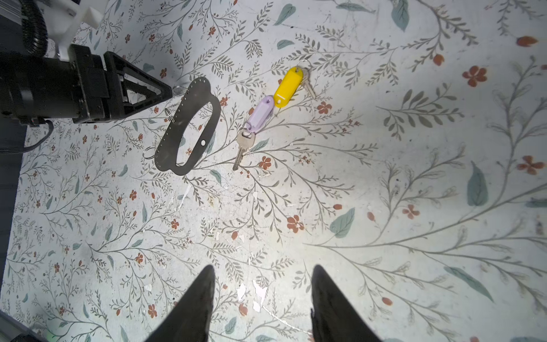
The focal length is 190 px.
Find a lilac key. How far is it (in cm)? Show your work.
Position in the image: (257, 119)
Edge pixels: (249, 131), (272, 97)
Span in pixels = √((272 - 249)² + (131 - 97)²) = 41 px
Real span ≈ 5.0 cm
Depth = focal length · real span / span in pixels = 190 · 5.0 / 41 = 23.2 cm
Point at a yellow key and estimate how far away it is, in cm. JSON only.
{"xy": [289, 84], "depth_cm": 22.9}
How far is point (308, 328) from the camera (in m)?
0.199
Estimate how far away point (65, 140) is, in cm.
43.2
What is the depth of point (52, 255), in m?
0.401
